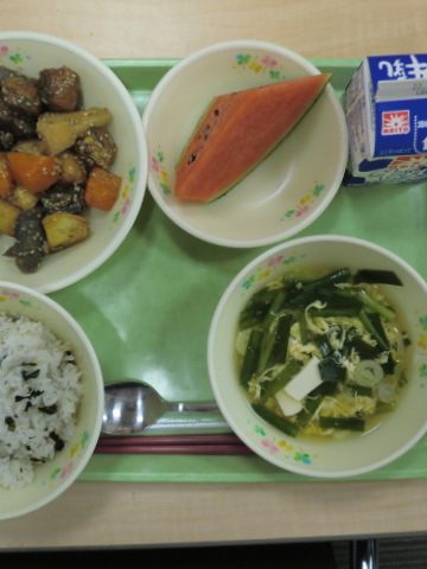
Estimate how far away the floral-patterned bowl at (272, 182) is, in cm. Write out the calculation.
Endpoints: (244, 40), (244, 248)
Actual span ≈ 13.1 cm
Span in the image = 248 - 40 = 208 px
Focal length ≈ 570 px
Depth = focal length × actual span / span in the image = 570 × 13.1 / 208 = 35.9 cm
